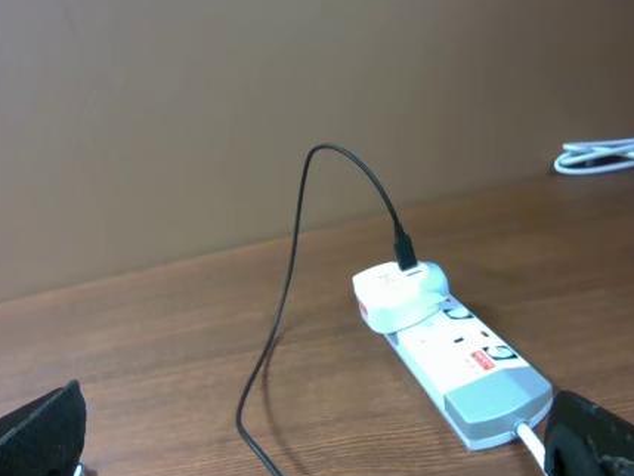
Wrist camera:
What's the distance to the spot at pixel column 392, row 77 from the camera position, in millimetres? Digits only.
564
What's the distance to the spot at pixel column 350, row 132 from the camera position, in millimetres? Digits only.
590
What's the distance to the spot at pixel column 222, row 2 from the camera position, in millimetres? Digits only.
520
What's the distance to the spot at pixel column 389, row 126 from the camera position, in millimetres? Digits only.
588
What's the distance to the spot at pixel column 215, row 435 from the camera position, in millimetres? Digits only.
350
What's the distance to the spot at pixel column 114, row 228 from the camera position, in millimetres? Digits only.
629
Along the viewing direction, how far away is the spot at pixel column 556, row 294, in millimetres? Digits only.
400
